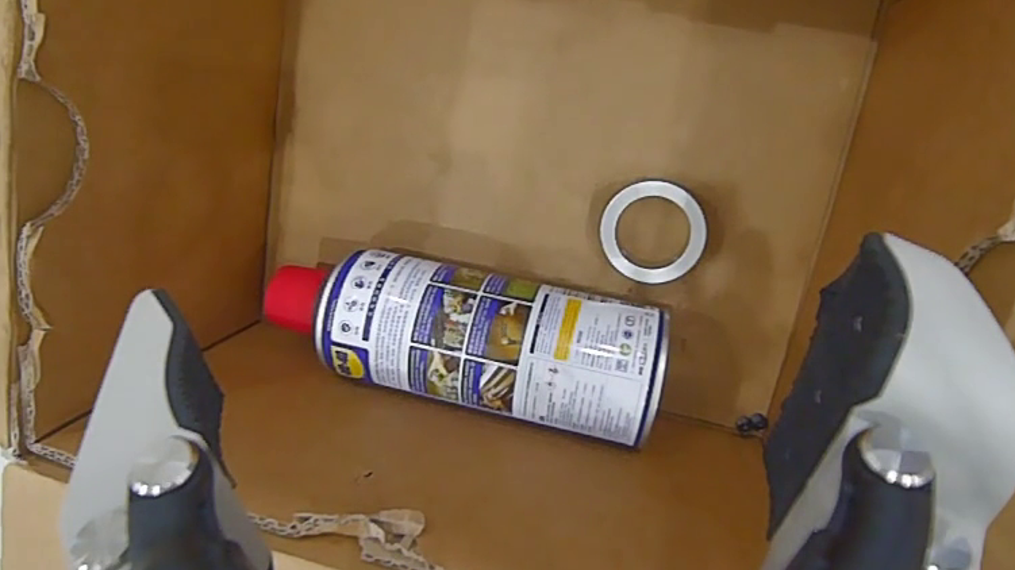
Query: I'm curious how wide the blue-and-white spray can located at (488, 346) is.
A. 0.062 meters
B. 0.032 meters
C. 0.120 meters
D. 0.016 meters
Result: A
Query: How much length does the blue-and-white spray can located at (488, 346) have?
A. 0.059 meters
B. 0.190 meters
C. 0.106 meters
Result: B
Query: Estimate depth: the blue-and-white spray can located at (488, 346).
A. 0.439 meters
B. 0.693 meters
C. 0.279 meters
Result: C
